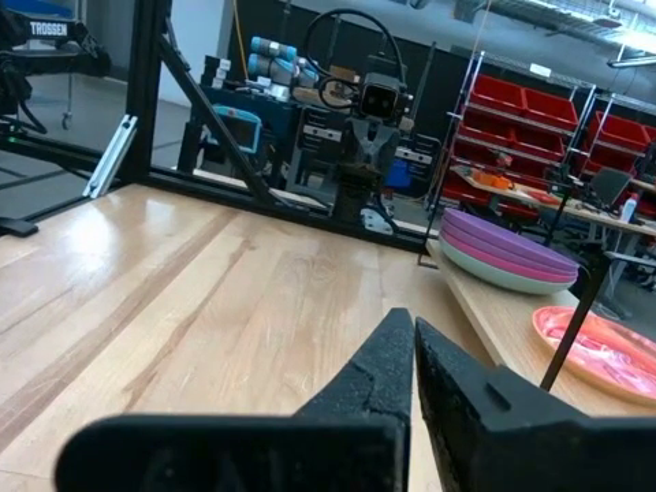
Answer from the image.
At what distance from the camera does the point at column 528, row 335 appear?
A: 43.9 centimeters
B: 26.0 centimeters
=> A
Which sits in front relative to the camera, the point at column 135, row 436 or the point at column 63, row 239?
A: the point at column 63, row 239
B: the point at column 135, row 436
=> B
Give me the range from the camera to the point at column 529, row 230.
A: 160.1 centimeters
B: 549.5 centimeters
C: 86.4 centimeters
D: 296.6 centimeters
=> D
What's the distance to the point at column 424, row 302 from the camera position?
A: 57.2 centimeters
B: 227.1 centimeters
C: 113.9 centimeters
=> A
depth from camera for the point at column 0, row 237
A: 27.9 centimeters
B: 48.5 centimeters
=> B
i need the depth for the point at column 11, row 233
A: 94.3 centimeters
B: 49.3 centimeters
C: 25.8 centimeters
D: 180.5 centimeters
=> B
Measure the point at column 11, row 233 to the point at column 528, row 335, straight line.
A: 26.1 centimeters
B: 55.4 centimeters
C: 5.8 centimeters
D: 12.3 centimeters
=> B
